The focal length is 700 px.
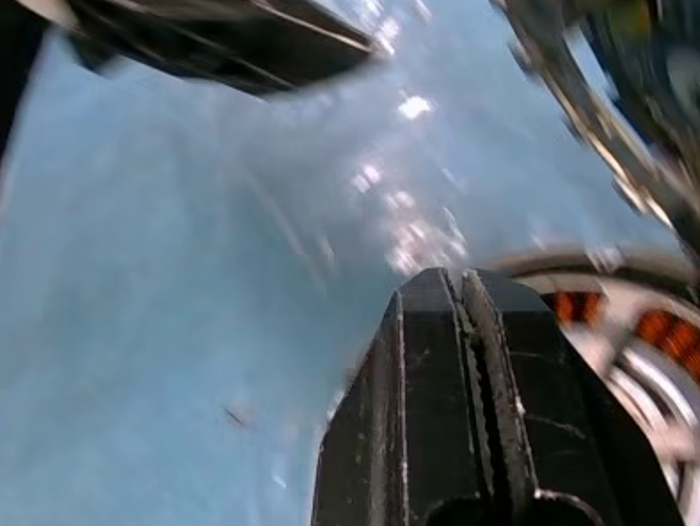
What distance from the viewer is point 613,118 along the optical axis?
0.111 meters

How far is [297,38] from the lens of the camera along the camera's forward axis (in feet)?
0.406

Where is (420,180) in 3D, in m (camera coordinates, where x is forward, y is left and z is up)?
(0.235, -0.024, 0.028)

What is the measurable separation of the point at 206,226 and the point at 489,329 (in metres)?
0.204

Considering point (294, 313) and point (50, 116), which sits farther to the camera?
point (50, 116)

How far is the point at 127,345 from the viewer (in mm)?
241

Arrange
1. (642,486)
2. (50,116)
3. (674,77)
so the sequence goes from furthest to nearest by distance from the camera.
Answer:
1. (50,116)
2. (674,77)
3. (642,486)

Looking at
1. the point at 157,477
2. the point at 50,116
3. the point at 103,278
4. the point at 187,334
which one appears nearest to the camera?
the point at 157,477

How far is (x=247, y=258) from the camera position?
0.801 ft

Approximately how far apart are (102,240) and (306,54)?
193 millimetres

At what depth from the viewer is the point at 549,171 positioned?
21.3 cm

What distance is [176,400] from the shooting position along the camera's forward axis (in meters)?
0.215

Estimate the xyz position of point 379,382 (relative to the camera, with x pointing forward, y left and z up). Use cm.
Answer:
(7.3, -0.3, -1.2)

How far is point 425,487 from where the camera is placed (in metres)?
0.060

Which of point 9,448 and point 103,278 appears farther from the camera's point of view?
point 103,278

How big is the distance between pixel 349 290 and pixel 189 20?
101 millimetres

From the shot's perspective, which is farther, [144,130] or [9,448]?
[144,130]

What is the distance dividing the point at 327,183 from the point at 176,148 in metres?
0.095

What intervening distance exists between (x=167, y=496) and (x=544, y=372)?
0.495ft

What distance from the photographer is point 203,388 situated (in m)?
0.213

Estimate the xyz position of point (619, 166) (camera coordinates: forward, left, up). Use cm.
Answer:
(12.4, -4.9, 1.7)

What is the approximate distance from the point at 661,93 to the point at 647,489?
5.9 centimetres

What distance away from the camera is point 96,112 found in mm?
379
